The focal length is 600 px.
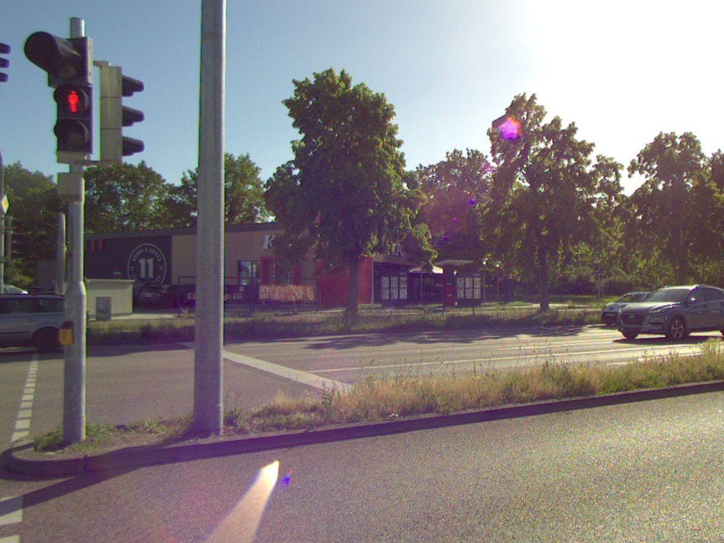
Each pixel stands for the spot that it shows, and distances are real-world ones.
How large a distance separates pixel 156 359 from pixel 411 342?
6.33 metres

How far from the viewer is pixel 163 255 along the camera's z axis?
46.2 metres

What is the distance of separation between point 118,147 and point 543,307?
3047cm

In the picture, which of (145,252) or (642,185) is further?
(145,252)

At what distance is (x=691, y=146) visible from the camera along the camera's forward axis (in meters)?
38.8

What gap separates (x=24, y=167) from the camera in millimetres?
73579

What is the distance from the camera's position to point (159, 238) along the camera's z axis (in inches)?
1822

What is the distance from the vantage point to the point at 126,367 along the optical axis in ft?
37.2

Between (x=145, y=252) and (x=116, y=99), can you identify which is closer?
(x=116, y=99)

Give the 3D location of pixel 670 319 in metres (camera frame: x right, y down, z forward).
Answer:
(9.04, 1.34, 16.95)

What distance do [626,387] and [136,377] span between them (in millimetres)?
7295

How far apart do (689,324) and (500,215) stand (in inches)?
663

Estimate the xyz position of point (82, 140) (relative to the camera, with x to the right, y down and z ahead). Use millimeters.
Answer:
(-2294, -1042, 5239)

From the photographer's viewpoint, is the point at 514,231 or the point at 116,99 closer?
the point at 116,99

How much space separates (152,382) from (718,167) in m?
57.3

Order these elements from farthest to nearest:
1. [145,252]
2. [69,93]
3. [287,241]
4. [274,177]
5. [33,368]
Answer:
[145,252] → [274,177] → [287,241] → [33,368] → [69,93]

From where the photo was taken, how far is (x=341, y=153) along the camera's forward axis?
88.2ft

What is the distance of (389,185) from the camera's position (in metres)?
26.6

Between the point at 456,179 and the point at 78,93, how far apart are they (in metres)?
59.5

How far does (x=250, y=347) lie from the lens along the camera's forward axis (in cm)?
1556

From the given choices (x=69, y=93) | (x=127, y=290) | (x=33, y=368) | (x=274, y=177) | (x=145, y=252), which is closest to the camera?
(x=69, y=93)

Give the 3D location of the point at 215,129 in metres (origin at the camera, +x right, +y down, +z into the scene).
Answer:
(-1.29, -1.22, 5.56)

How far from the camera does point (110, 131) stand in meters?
5.53
